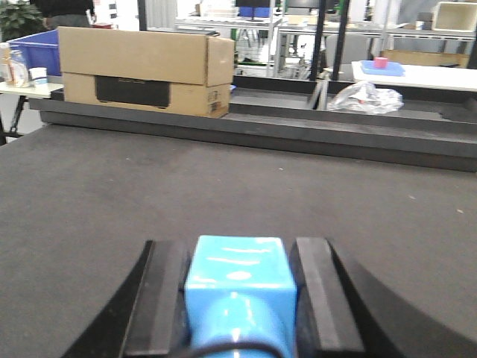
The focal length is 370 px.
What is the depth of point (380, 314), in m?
0.077
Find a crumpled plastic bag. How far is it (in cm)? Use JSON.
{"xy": [361, 97], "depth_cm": 168.4}
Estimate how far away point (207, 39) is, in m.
0.991
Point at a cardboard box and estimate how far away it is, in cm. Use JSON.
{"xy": [141, 71], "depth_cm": 105.9}
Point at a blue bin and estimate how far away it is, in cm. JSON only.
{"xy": [33, 46], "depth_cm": 172.8}
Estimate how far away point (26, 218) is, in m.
0.720
